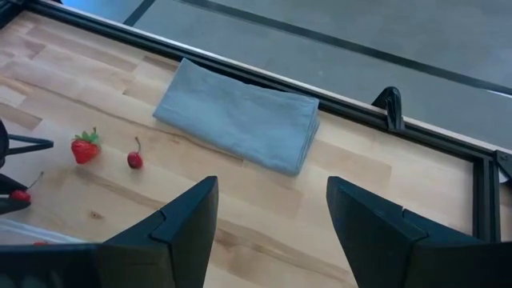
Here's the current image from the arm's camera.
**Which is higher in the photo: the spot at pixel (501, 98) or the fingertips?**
The spot at pixel (501, 98)

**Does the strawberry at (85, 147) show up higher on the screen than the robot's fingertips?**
Yes

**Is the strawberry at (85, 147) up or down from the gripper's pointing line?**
Down

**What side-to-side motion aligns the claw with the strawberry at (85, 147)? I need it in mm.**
Left by 246 millimeters

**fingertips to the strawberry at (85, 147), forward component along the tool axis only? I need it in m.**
0.238 meters

